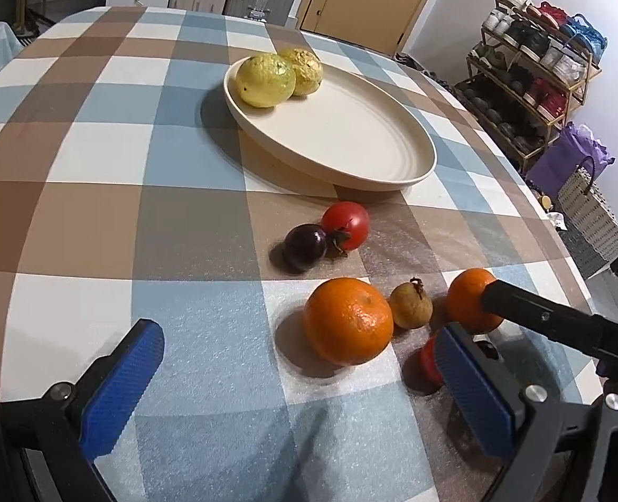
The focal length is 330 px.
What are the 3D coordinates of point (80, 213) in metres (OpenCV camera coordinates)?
(-0.127, -0.019, 0.148)

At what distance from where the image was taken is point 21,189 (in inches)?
5.38

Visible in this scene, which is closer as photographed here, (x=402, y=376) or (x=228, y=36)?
(x=402, y=376)

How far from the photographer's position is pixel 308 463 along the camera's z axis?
12.1 centimetres

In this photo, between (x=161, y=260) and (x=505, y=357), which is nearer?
(x=161, y=260)

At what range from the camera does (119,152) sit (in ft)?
0.60

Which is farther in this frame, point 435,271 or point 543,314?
point 435,271

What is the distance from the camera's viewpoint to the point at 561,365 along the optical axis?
215mm

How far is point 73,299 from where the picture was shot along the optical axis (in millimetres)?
122

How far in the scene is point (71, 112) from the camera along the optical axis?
18.6 cm

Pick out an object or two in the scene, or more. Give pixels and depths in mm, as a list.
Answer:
- small brownish fruit [409, 305]: 167 mm

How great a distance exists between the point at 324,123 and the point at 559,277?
0.32 meters

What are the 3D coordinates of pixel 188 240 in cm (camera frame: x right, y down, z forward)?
(-6.4, -0.5, 16.6)

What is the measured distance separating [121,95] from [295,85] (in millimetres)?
149

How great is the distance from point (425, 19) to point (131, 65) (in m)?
2.73

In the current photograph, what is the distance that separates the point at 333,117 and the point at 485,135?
0.35m

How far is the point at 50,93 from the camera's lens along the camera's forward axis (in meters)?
0.19

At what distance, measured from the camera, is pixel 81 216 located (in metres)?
0.15
